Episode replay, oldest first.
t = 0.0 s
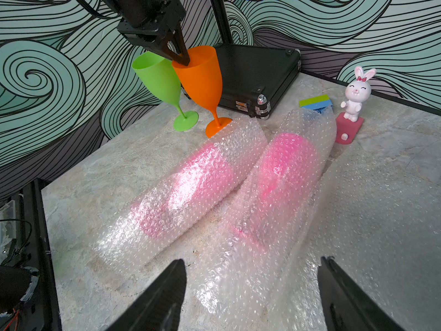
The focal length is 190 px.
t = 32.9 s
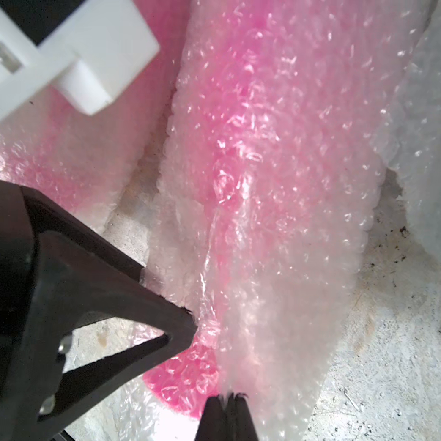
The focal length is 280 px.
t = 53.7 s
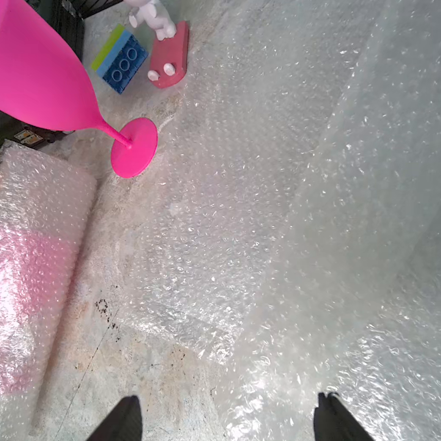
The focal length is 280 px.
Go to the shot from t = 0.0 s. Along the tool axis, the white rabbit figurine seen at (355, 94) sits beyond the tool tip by 30.1 cm.
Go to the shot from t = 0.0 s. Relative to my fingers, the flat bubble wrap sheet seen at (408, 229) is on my right.
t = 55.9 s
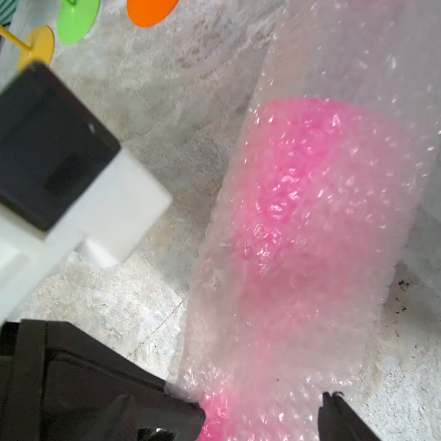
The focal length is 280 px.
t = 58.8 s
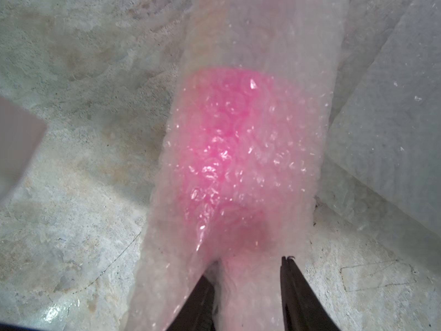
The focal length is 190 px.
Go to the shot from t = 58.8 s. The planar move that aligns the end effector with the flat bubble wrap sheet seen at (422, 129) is 14.1 cm right and 4.5 cm up.
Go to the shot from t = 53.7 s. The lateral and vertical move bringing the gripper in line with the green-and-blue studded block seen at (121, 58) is 12.9 cm left and 13.1 cm up.
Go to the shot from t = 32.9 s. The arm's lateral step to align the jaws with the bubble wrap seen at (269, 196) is 2.0 cm right.
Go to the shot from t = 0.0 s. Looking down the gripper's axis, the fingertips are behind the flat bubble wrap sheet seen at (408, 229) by 13.9 cm.
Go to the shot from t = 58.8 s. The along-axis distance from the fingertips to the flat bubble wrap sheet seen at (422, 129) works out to 8.5 cm.
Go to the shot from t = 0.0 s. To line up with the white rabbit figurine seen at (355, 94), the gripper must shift right.
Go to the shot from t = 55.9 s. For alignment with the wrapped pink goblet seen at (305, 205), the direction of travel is right.
